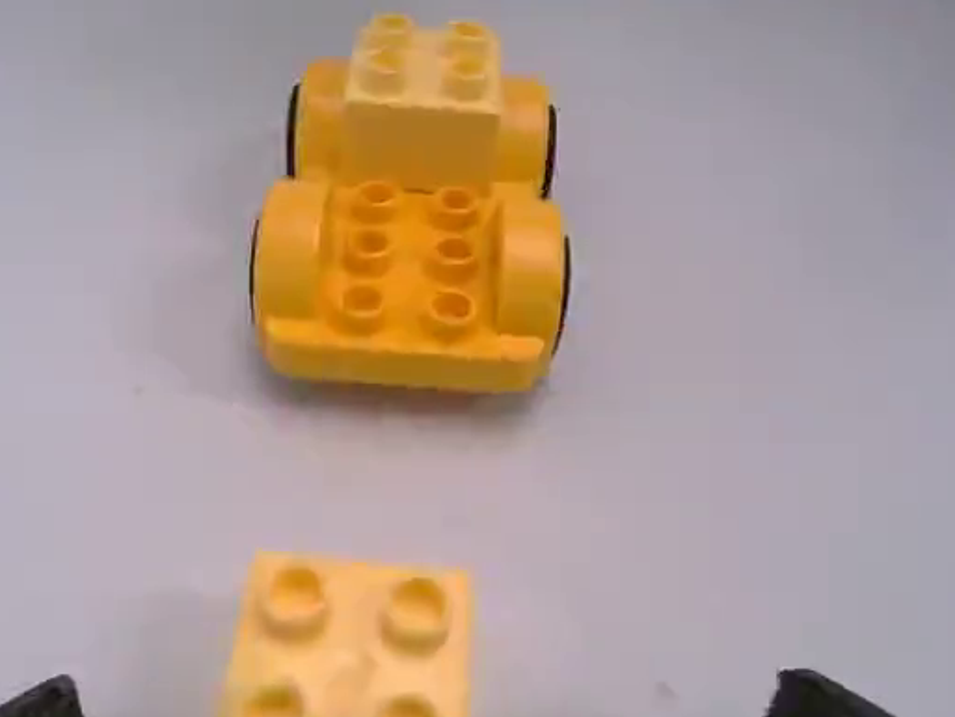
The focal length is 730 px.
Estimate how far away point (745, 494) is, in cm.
14.0
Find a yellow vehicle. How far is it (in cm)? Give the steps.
Position in the image: (408, 248)
Edges: (271, 190), (559, 214)
Size in pixels = √((559 − 271)² + (214 − 190)²) = 289 px
True size ≈ 5.3 cm
Depth = focal length × true size ÷ size in pixels = 730 × 5.3 ÷ 289 = 13.4 cm
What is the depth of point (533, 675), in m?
0.116
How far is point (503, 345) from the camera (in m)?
0.129
